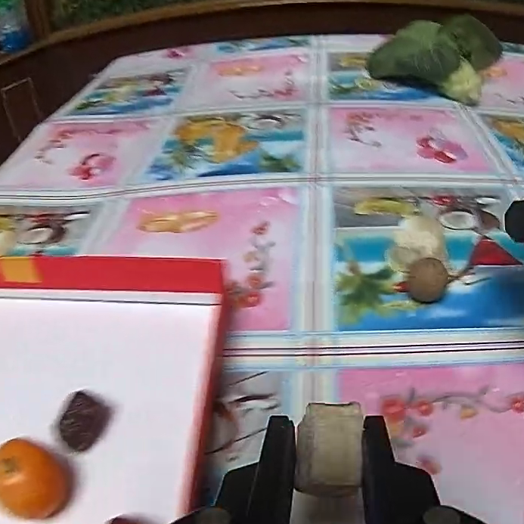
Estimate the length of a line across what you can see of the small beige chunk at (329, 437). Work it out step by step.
Physical size ≈ 2.4 cm
Edge pixels: (327, 495), (331, 403)
Size in the image = √((331 − 327)² + (495 − 403)²) = 92 px
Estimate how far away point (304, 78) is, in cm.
47.5
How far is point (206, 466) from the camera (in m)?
0.173
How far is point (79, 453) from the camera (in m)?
0.168
